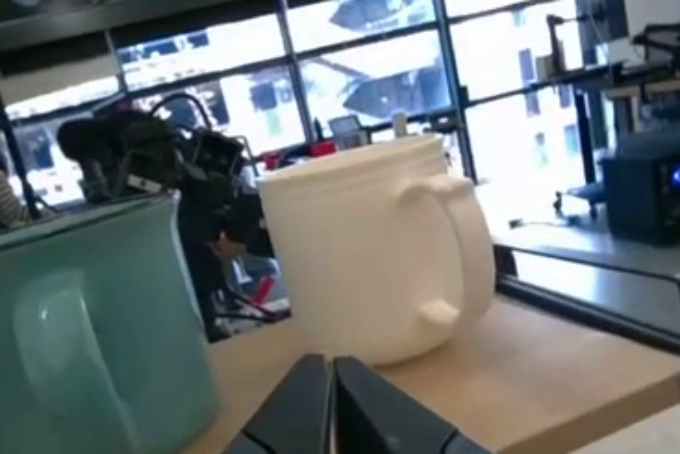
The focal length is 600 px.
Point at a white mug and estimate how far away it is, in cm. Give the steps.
Location: (377, 223)
Opposite edges: (284, 280), (486, 224)
Size in pixels = sqrt((486 - 284)^2 + (280 - 224)^2) = 210 px
True size: about 8.9 cm
Depth = focal length * true size / size in pixels = 600 * 8.9 / 210 = 25.4 cm
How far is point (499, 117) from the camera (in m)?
3.682
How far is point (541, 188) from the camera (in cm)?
372.7
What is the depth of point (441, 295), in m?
0.244
